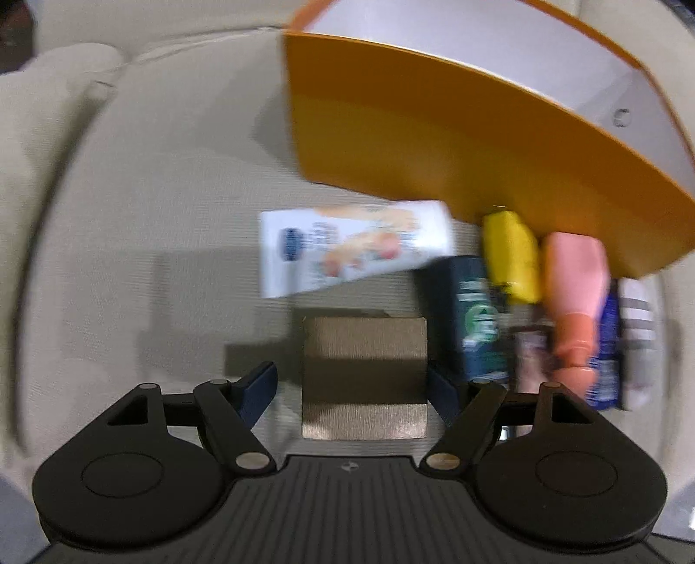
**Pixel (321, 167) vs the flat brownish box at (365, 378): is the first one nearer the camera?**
no

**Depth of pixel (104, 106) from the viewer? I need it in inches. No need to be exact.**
11

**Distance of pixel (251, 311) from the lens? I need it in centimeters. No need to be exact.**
19

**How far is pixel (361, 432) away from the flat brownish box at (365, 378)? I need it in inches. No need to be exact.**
1

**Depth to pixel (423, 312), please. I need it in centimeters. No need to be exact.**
19

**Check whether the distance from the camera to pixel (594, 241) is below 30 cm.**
yes

